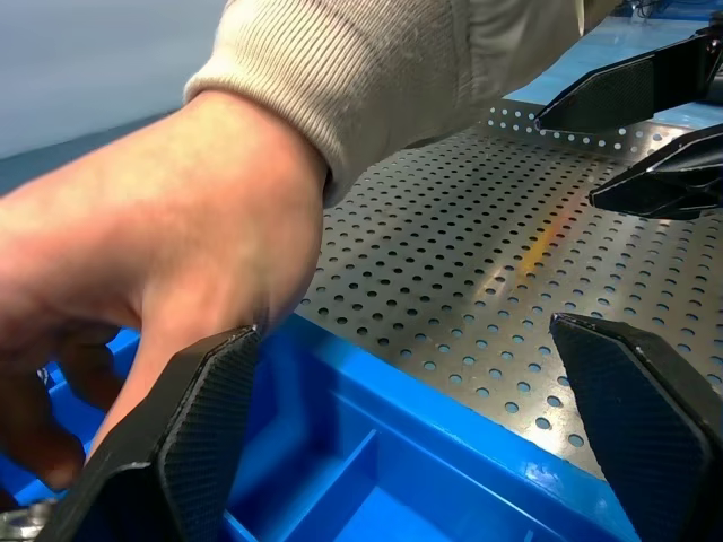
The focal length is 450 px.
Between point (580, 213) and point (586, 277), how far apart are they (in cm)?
9.5

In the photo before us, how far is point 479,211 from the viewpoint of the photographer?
36.9 cm

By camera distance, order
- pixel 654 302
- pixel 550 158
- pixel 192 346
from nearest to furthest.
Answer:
pixel 192 346, pixel 654 302, pixel 550 158

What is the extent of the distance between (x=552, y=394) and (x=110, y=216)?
0.208 m

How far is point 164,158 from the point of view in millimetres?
105

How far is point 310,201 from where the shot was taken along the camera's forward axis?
12.3 centimetres

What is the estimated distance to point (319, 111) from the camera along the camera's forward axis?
116 millimetres

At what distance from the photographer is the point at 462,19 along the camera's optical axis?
13.3cm

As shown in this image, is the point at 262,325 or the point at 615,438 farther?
the point at 262,325

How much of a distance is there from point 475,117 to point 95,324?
14.8 cm

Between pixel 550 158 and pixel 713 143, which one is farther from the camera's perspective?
pixel 550 158

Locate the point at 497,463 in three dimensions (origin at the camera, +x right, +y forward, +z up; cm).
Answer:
(3.8, 12.4, -5.3)

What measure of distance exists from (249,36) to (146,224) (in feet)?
0.184

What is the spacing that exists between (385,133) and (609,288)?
0.725 ft

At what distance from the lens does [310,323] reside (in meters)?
0.172

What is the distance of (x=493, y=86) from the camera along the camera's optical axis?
0.157 m

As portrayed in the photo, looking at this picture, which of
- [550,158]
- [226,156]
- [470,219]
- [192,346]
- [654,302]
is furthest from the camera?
[550,158]

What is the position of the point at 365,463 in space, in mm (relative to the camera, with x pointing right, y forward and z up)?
(1, 155, -66)

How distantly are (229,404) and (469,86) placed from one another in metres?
0.130

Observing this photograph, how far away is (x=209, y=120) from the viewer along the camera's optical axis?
112 millimetres

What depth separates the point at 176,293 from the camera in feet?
0.331

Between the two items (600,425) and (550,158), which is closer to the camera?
(600,425)

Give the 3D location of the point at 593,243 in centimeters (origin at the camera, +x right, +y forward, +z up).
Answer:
(17.2, 32.8, 2.4)
